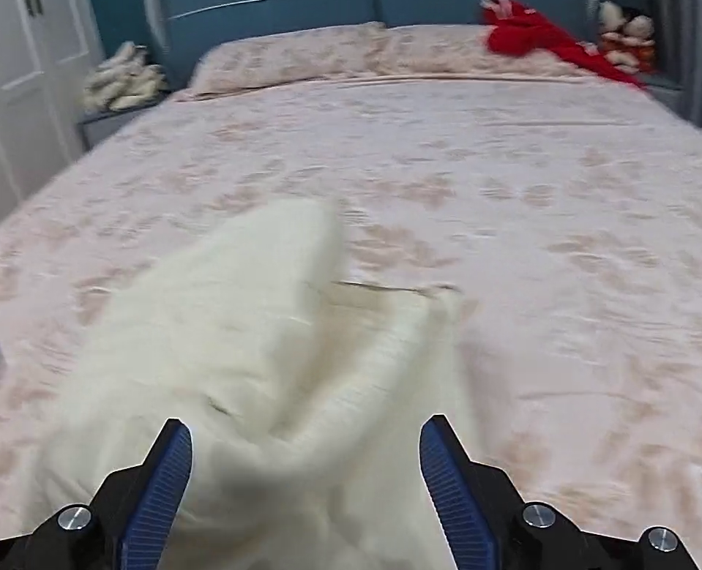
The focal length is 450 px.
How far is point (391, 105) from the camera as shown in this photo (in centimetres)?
106.1

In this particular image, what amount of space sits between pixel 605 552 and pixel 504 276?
0.416m

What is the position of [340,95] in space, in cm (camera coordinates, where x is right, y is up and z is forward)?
(-2.0, 52.8, 119.3)

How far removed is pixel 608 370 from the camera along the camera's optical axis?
343 millimetres

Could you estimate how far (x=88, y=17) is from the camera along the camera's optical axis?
174.9 cm

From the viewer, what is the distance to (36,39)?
1.415m

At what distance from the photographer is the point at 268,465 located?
186 mm

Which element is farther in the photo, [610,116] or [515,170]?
[610,116]

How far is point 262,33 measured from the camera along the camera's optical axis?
5.246 feet

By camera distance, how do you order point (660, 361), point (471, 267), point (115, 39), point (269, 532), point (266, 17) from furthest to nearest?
point (115, 39) → point (266, 17) → point (471, 267) → point (660, 361) → point (269, 532)

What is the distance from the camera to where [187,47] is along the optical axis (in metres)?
1.665

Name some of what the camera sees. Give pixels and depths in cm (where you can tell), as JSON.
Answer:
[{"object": "red cloth", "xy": [536, 36], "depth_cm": 129.1}, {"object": "garment", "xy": [274, 409]}, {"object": "bed", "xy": [595, 263], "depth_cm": 47.2}]

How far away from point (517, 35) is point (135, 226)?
1328 millimetres

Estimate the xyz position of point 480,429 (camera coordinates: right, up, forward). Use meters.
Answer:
(0.097, -0.105, 0.315)

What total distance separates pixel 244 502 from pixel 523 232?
1.536 feet

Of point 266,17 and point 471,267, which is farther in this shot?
point 266,17

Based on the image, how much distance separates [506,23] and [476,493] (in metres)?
1.660

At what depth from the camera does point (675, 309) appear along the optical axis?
39.4 centimetres
